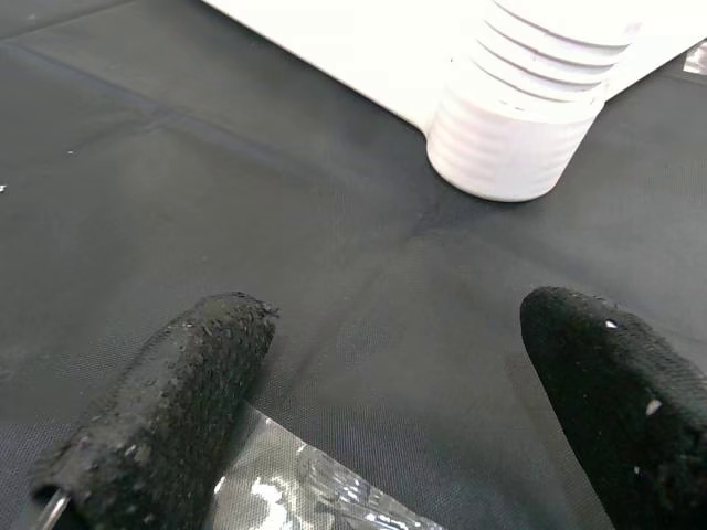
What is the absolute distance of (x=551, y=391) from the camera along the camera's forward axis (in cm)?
9.0

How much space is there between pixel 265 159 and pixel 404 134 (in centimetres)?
6.8

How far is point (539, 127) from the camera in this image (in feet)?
0.521

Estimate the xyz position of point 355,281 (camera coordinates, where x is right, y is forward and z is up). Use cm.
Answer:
(-0.1, 14.9, -0.5)

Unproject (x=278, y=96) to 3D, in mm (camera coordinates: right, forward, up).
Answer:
(-39, 223, 84)

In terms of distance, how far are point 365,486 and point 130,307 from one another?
83mm

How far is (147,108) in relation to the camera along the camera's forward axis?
0.672 ft

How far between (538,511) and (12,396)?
129 mm

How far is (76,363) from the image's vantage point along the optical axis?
117mm

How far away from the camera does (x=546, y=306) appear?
0.094m

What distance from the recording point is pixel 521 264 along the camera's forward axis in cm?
16.4

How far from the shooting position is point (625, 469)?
6.7cm

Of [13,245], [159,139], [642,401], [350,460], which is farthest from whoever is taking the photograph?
[159,139]

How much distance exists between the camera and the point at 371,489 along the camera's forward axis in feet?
0.337

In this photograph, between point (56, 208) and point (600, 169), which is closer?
point (56, 208)

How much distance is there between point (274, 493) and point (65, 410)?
0.055 metres

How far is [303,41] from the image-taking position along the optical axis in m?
0.243

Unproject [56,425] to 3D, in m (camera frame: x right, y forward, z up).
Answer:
(-0.071, 0.106, -0.038)

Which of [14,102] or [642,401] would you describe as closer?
[642,401]

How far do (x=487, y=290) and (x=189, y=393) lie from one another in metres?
0.111

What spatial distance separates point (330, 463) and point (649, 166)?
21.4cm

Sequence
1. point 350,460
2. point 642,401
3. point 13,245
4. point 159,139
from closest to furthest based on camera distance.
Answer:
point 642,401 < point 350,460 < point 13,245 < point 159,139

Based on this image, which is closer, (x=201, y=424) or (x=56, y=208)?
(x=201, y=424)
